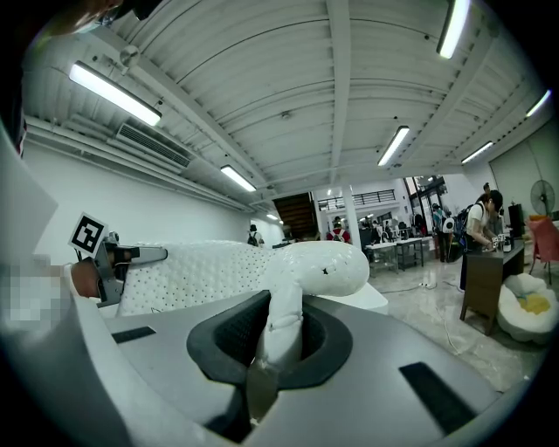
- Compute the depth of the surface at (205, 238) in camera coordinates. Give it in metres. Number only.
= 3.13
- Give me the direct distance from the surface at (334, 147) to the surface at (205, 238). Give it in metres. Number only.
= 3.53
- What distance separates the surface at (334, 147) from the camera (metres)? Number only.
= 2.15
